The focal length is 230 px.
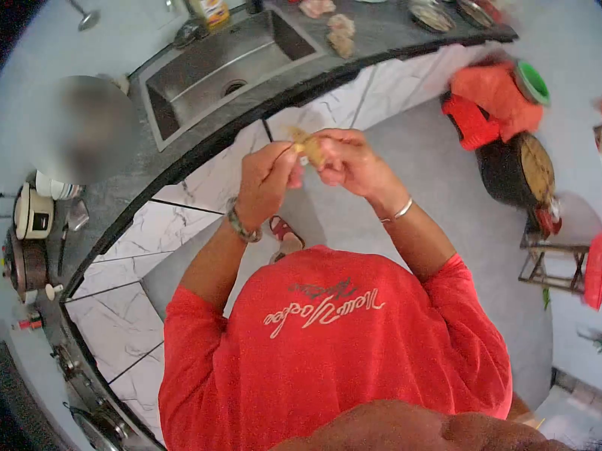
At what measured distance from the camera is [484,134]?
43.80 inches

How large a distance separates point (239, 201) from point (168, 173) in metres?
0.427

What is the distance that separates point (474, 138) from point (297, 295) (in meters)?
1.649

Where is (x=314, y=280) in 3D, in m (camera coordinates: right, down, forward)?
(0.017, 0.075, 0.308)

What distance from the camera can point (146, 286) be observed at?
1.380 metres

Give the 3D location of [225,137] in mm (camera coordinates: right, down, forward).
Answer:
(-210, -240, 583)

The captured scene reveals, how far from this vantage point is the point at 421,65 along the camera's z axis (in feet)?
2.362

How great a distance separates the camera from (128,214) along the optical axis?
1.866ft

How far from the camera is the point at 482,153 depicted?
47.88 inches

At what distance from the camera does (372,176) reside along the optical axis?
0.289 meters

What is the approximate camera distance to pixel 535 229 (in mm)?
1134

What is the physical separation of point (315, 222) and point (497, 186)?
1380 mm

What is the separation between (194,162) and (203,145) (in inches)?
2.11

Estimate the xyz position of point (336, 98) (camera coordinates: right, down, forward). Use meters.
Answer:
(0.113, -0.428, 0.694)

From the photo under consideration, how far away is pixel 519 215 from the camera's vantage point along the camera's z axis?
3.974ft

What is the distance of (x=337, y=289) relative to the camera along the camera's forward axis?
0.287 m
